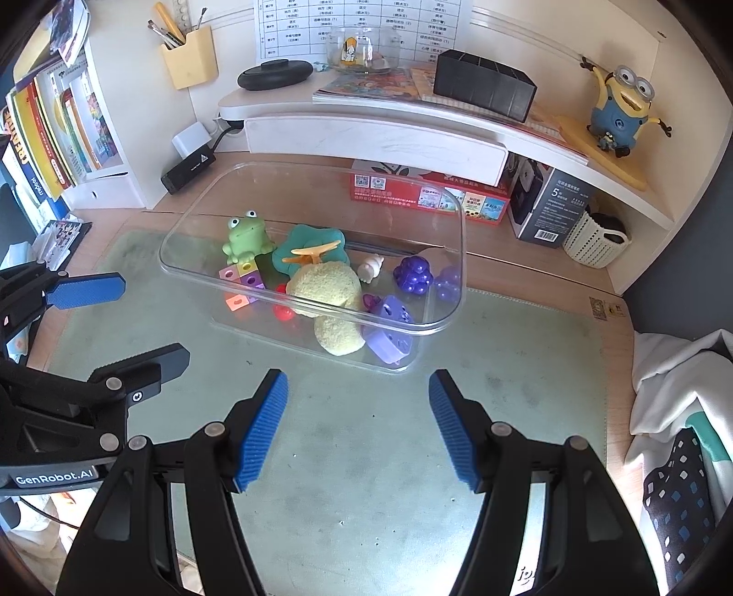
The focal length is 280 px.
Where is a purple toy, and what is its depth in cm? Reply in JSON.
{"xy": [413, 276], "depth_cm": 26.5}
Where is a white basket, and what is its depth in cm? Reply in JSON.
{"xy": [586, 245], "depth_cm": 28.7}
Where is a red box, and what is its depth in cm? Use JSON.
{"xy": [484, 203], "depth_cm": 32.5}
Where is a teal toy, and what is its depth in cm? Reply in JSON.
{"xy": [303, 236], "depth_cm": 28.5}
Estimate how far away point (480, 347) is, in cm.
25.1
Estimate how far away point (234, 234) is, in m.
0.25
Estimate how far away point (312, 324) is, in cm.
24.9
